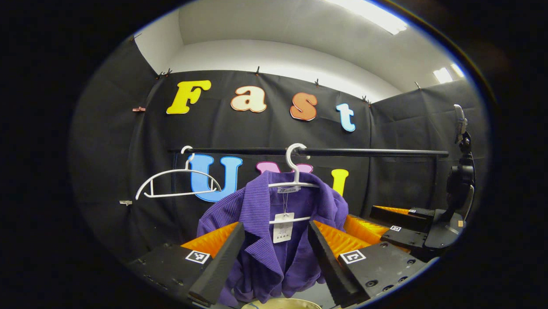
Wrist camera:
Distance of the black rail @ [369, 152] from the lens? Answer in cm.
23.6 cm
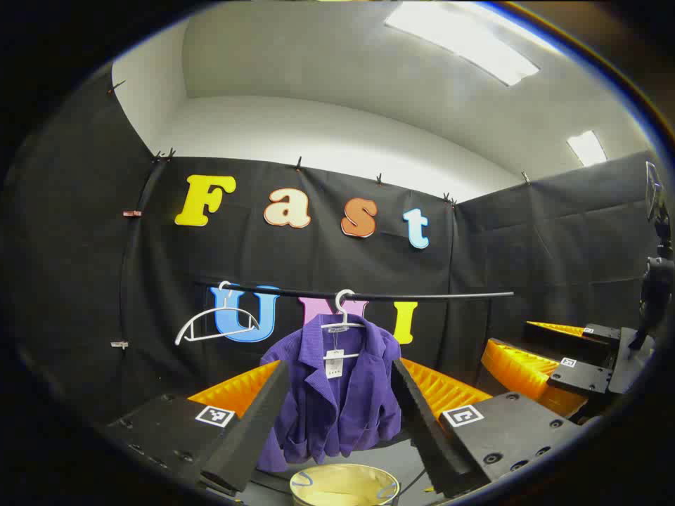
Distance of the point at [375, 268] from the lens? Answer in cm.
114.2 cm
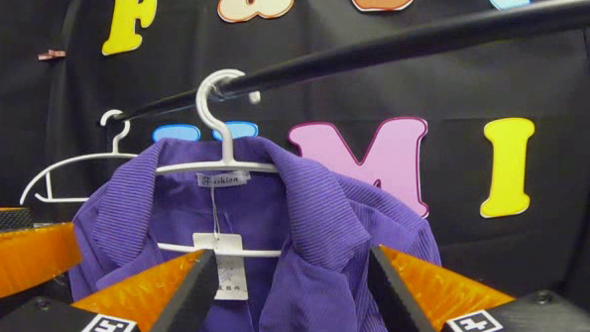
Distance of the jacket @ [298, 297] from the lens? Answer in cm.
25.0 cm
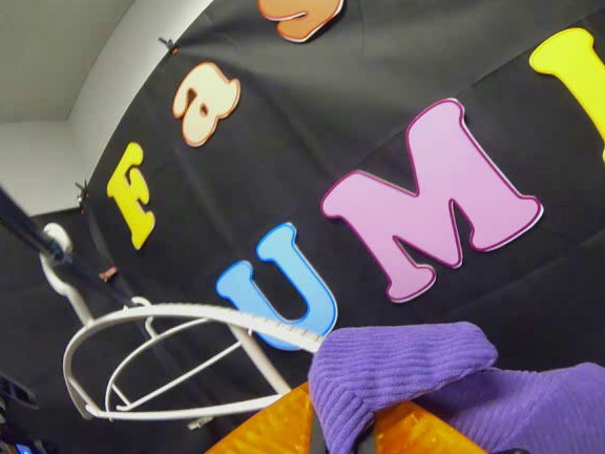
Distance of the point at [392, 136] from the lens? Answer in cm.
53.0 cm
